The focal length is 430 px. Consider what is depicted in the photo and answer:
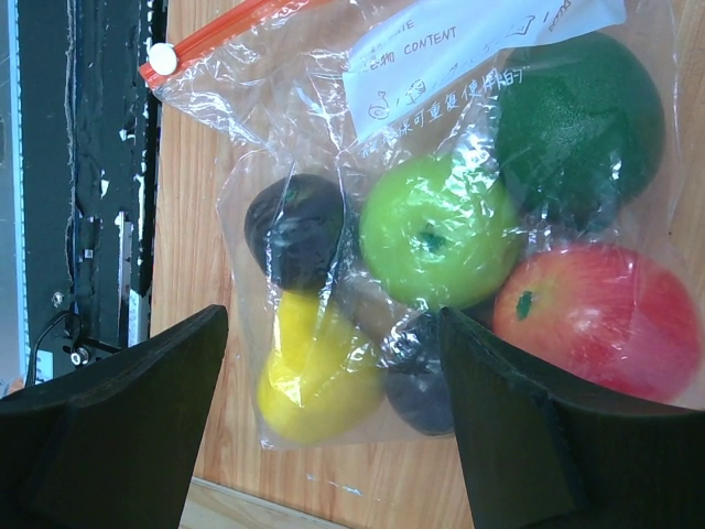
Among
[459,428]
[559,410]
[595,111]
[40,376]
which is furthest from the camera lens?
[40,376]

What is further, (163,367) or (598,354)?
(598,354)

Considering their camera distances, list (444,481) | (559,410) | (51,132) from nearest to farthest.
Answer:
(559,410), (444,481), (51,132)

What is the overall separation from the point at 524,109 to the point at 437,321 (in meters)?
0.098

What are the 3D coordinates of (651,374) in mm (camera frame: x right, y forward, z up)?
(115, 162, -43)

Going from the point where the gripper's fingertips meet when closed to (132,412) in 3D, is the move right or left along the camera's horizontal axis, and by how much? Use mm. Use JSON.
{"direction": "left", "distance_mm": 37}

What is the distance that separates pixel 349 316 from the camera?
0.218 meters

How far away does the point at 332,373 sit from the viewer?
0.209 meters

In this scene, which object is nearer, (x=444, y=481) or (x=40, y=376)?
(x=444, y=481)

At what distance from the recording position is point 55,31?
0.307m

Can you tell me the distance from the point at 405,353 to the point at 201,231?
0.174 meters

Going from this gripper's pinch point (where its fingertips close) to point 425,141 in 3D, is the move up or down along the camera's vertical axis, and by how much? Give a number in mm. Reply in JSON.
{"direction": "up", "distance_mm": 71}

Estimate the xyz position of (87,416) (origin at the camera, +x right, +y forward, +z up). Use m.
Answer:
(-0.044, 0.071, -0.026)

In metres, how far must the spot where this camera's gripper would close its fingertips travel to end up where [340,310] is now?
0.070

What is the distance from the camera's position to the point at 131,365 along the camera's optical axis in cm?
9.1

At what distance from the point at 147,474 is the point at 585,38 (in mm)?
205

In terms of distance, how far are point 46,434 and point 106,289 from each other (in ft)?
1.032

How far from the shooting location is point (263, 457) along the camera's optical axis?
0.319m

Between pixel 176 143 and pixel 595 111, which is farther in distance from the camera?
pixel 176 143

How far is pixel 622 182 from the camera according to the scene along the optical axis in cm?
16.9

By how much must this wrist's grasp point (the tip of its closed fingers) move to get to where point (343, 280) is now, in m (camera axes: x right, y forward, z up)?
(0.003, 0.068, 0.010)

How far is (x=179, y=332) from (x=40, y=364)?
0.349 m

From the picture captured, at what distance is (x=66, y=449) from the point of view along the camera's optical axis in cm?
6.6

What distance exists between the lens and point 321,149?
26.3 centimetres

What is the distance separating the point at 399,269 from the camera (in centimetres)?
19.3

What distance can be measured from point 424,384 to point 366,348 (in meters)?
0.033

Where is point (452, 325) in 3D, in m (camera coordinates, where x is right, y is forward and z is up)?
(0.031, 0.131, -0.020)
